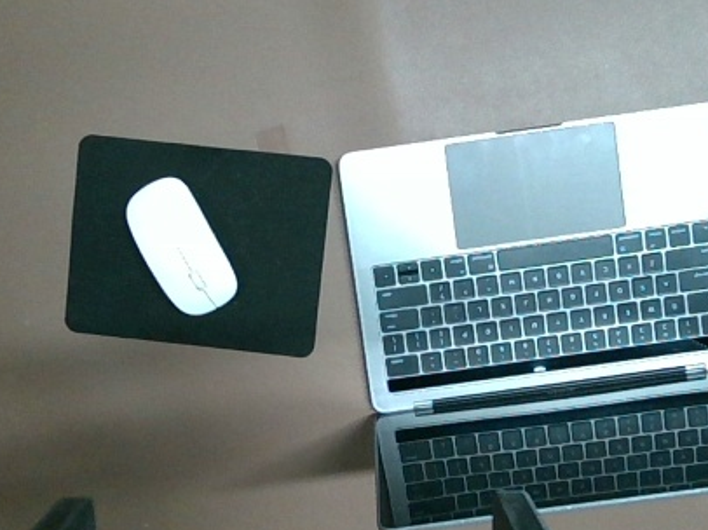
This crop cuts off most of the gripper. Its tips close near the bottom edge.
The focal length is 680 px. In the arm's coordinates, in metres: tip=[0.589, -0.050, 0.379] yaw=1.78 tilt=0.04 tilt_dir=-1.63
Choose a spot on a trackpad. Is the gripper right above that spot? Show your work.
Trackpad: pixel (546, 185)
Where the gripper would land: (346, 295)
Offset right in the image ≈ 0.160 m
Offset up in the image ≈ 0.084 m
Image right, in the arm's axes = (cos(yaw), sin(yaw)) = (cos(1.78), sin(1.78)) = (-0.208, 0.978)
Image up, in the arm's axes = (-sin(yaw), cos(yaw)) = (-0.978, -0.208)
Move = offset right × image right + offset up × image up = 0.160 × (-0.208, 0.978) + 0.084 × (-0.978, -0.208) = (-0.115, 0.139) m
Target = tip + move = (0.589, -0.050) + (-0.115, 0.139) = (0.474, 0.089) m
Distance to move = √((-0.115)² + 0.139²) = 0.180 m
Lined up (within 0.02 m)? 0.180 ≥ 0.02, so no
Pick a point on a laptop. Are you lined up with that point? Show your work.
Laptop: pixel (550, 264)
Where the gripper would land: (346, 295)
Offset right in the image ≈ 0.162 m
Offset up in the image ≈ 0.022 m
Image right, in the arm's axes = (cos(yaw), sin(yaw)) = (cos(1.78), sin(1.78)) = (-0.208, 0.978)
Image up, in the arm's axes = (-sin(yaw), cos(yaw)) = (-0.978, -0.208)
Move = offset right × image right + offset up × image up = 0.162 × (-0.208, 0.978) + 0.022 × (-0.978, -0.208) = (-0.055, 0.154) m
Target = tip + move = (0.589, -0.050) + (-0.055, 0.154) = (0.534, 0.104) m
Distance to move = √((-0.055)² + 0.154²) = 0.164 m
Lined up (within 0.02 m)? 0.164 ≥ 0.02, so no
